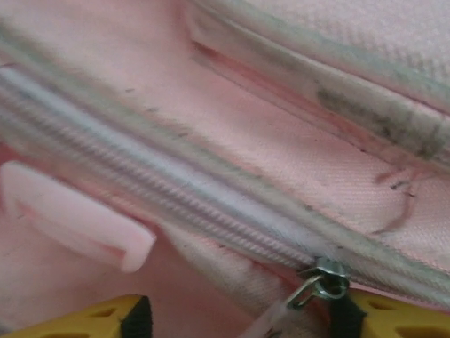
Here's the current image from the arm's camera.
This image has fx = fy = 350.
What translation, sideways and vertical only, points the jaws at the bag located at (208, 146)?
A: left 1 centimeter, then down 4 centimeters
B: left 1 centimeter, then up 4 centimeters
B

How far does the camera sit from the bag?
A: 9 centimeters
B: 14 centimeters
A

